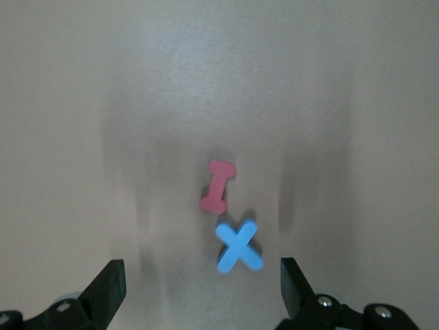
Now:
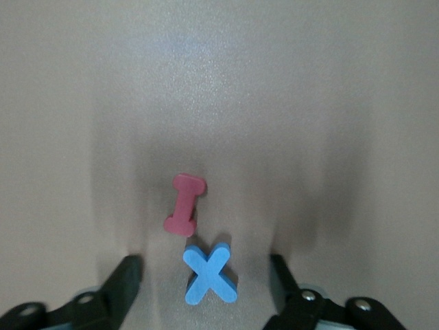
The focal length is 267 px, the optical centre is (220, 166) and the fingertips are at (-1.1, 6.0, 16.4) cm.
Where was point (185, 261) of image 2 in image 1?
[217, 236]
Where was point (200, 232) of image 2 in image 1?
[230, 210]
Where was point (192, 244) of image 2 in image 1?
[223, 220]
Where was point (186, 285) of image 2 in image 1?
[218, 256]
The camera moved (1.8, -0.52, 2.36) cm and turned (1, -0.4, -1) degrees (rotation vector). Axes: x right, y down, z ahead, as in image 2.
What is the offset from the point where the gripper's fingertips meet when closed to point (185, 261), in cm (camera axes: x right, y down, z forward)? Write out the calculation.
In image 1: (217, 236)
Lens distortion: small
Without the rotation = (217, 236) rotated by (-1, 0.4, 1) degrees = (218, 241)
Parallax in x = 218 - 185 = 33 px
Pixels from centre = 218 - 220 = -2 px
Depth = (focal length · move right - pixels from centre · move ahead) / parallax = (267 · 1.8 - (-2) · 2.36) / 33 = (480.6 - (-4.72)) / 33 = 485.32 / 33 = 14.7 cm
Right of the camera = (x - centre x) · depth / focal length = (185 - 220) · 14.7 / 267 = -1.9 cm
Down from the camera = (y - centre y) · depth / focal length = (261 - 166) · 14.7 / 267 = 5.2 cm
From the fingertips = (right, down, depth) - fingertips = (-1.9, 5.2, 14.7) - (-1.1, 6.0, 16.4) = (-0.8, -0.8, -1.7) cm
Would the fingertips close on that exact spot? yes
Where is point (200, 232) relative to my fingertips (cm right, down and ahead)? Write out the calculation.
In image 1: (230, 210)
Lens distortion: small
Without the rotation = (230, 210) rotated by (-1, 0.4, 1) degrees = (231, 215)
Parallax in x = 231 - 200 = 31 px
Pixels from centre = 231 - 220 = 11 px
Depth = (focal length · move right - pixels from centre · move ahead) / parallax = (267 · 1.8 - 11 · 2.36) / 31 = (480.6 - 25.96) / 31 = 454.64 / 31 = 14.7 cm
Right of the camera = (x - centre x) · depth / focal length = (200 - 220) · 14.7 / 267 = -1.1 cm
Down from the camera = (y - centre y) · depth / focal length = (232 - 166) · 14.7 / 267 = 3.6 cm
From the fingertips = (right, down, depth) - fingertips = (-1.1, 3.6, 14.7) - (-1.1, 6.0, 16.4) = (0.0, -2.4, -1.7) cm
Would the fingertips close on that exact spot? no
